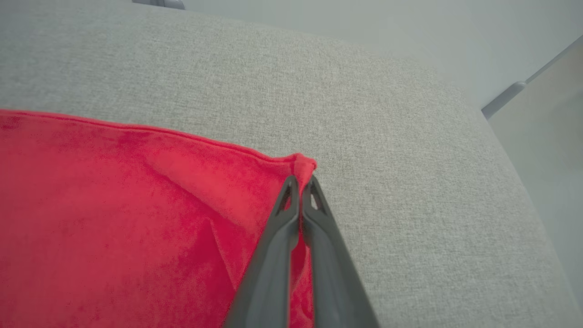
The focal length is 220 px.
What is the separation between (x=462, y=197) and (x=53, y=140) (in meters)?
0.289

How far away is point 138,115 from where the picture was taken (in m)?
0.148

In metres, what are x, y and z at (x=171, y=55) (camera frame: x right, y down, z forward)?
(-0.100, -0.090, 0.184)

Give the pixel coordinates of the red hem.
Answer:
(304, 165)

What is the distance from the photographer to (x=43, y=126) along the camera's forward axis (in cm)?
12.5

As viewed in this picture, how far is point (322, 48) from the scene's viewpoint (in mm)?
249

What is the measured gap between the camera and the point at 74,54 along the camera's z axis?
0.533ft

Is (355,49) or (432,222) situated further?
(355,49)

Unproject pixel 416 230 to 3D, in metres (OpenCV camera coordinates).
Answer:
(0.089, 0.047, 0.157)

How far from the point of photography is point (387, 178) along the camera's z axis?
0.568ft

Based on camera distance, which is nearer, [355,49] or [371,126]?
[371,126]

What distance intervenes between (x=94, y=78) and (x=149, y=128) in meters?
0.069

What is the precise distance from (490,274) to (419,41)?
22.16 inches

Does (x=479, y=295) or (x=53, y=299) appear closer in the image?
(x=53, y=299)

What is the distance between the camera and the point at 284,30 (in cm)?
25.6

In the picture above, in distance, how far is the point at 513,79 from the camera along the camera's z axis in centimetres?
61.9

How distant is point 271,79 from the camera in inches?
7.78

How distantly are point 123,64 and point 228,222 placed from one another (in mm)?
152
